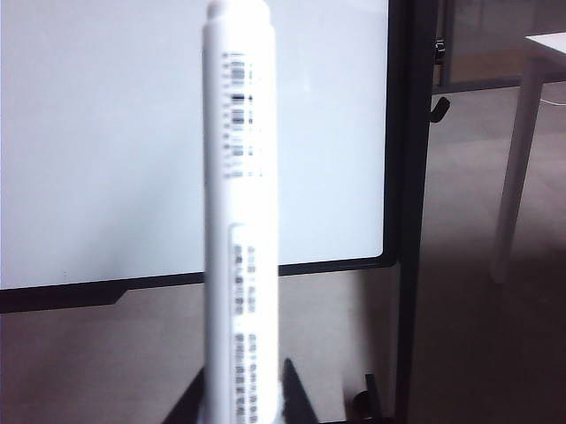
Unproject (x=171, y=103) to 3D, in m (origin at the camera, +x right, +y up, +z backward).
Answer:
(-0.108, 0.099, -0.374)

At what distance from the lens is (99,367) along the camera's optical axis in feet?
4.192

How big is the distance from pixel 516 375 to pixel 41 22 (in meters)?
1.263

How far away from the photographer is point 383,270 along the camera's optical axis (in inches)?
58.92

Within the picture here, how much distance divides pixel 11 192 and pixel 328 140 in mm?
332

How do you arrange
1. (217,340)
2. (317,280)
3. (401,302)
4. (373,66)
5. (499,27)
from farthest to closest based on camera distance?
(499,27)
(317,280)
(401,302)
(373,66)
(217,340)

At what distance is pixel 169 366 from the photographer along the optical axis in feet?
4.095

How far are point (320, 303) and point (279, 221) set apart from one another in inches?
39.66

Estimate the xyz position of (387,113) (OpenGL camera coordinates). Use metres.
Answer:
(0.094, 0.092, -0.379)

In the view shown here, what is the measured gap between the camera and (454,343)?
119.7cm

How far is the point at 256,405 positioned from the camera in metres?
0.076

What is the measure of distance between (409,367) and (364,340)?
2.327 ft

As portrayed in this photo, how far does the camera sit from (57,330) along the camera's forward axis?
1.438m

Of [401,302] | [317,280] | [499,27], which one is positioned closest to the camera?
[401,302]

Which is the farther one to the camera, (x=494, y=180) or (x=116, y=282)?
(x=494, y=180)

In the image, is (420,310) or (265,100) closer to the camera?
(265,100)

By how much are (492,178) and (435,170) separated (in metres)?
0.265

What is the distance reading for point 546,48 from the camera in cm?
89.0

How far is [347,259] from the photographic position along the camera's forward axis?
0.471m

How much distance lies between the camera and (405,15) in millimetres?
334

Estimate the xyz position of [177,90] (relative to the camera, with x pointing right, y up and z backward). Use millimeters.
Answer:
(-101, 110, -368)

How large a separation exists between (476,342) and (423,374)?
201 millimetres

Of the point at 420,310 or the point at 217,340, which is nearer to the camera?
the point at 217,340
